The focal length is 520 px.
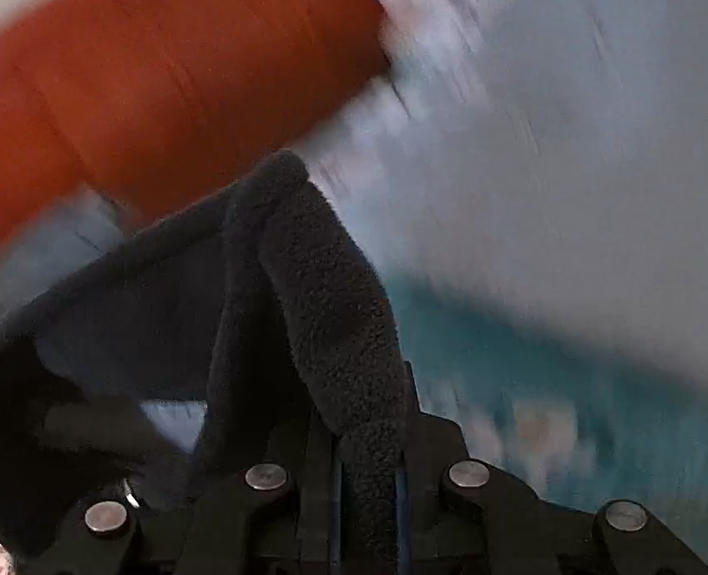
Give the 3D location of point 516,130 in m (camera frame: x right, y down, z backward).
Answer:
(0.272, -0.258, -0.796)

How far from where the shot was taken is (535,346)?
53.9 cm

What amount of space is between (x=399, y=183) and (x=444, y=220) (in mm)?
133

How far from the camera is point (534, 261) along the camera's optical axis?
0.57 meters

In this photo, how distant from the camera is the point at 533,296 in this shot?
532 mm

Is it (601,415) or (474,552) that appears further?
(601,415)

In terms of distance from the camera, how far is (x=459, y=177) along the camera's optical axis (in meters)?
0.75

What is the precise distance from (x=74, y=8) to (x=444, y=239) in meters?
0.92

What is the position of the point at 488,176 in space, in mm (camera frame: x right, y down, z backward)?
(201, -163, -732)

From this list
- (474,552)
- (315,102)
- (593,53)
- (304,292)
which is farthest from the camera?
(315,102)

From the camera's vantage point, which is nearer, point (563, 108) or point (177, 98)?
point (563, 108)

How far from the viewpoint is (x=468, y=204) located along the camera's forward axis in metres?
0.70

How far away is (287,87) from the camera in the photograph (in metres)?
1.18

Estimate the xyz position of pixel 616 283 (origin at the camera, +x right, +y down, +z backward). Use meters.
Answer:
(0.275, 0.000, -0.490)

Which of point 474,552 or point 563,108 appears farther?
point 563,108

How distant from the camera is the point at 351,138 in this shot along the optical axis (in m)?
0.98

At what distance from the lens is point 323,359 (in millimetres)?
97

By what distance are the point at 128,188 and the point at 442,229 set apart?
2.353 ft

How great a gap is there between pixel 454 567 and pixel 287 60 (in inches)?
49.19

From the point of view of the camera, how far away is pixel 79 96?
919 mm

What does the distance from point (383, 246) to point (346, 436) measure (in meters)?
0.63

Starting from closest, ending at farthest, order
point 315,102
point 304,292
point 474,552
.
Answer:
point 474,552 < point 304,292 < point 315,102

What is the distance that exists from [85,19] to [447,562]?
1173 mm
